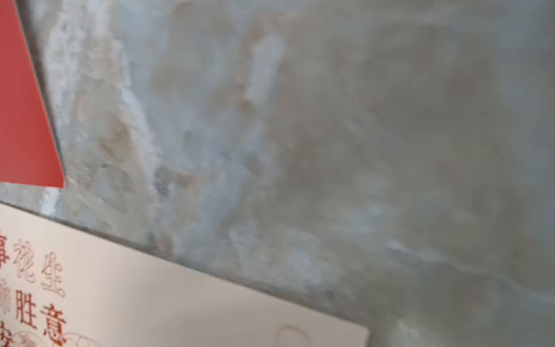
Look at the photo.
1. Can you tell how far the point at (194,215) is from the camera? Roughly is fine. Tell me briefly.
Around 4 inches.
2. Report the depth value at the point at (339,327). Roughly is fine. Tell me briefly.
Estimated at 3 inches.
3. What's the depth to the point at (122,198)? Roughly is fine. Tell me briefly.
That's 4 inches.
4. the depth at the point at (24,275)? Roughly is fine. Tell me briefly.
5 inches from the camera.
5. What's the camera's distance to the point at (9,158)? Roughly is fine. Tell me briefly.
Estimated at 5 inches.
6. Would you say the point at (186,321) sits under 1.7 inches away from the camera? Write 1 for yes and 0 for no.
0
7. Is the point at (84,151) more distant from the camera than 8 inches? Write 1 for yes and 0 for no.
0
